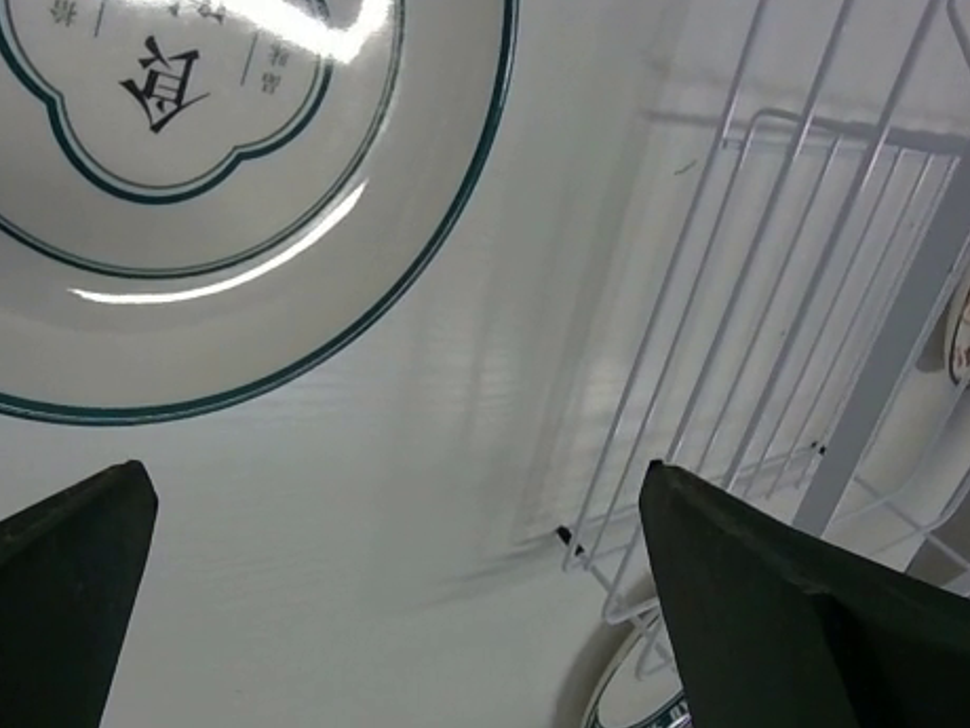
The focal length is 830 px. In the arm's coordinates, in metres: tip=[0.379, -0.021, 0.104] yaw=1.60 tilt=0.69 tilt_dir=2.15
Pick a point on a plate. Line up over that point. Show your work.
Plate: pixel (148, 104)
Where the gripper would land: (187, 296)
Error right in the image ≈ -0.003 m
Error up in the image ≈ 0.051 m
Image right, in the arm's axes = (cos(yaw), sin(yaw)) = (cos(1.60), sin(1.60)) = (-0.029, 1.000)
Image up, in the arm's axes = (-sin(yaw), cos(yaw)) = (-1.000, -0.029)
Move = error right · image right + error up · image up = -0.003 · (-0.029, 1.000) + 0.051 · (-1.000, -0.029) = (-0.051, -0.004) m
Target = tip + move = (0.379, -0.021) + (-0.051, -0.004) = (0.328, -0.025) m
Distance to move = √((-0.051)² + (-0.004)²) = 0.051 m
Lined up before moving (within 0.02 m)? 0.051 ≥ 0.02, so no
